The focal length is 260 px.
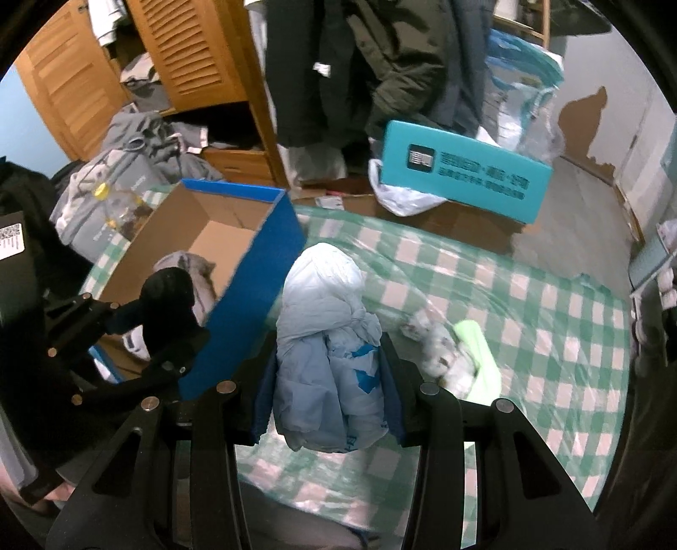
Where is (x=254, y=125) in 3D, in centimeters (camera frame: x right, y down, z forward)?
(-36.2, -72.5, 109.8)

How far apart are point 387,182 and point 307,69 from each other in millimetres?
304

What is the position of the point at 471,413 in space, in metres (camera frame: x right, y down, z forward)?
(0.048, 0.046, 0.068)

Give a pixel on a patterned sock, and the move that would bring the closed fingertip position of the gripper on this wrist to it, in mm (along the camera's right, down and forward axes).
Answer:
(436,343), offset (119, 40, 135)

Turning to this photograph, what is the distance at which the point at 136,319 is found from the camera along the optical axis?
147 mm

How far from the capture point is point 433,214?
527 mm

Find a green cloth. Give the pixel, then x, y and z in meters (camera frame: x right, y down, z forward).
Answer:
(478, 347), at (0.186, 0.091, 0.274)

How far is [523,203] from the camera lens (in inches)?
15.61

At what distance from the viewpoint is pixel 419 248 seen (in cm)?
35.6

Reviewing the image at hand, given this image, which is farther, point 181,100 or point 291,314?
point 181,100

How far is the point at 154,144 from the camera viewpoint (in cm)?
74.5

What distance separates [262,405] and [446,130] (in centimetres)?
54.3

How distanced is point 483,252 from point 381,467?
12.36 inches

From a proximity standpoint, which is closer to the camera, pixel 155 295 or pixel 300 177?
pixel 155 295

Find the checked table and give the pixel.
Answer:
(550, 339)

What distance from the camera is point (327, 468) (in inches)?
9.26

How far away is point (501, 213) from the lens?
434 mm

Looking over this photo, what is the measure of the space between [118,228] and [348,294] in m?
0.449

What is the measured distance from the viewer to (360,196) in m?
0.713

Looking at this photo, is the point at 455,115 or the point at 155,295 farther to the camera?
the point at 455,115
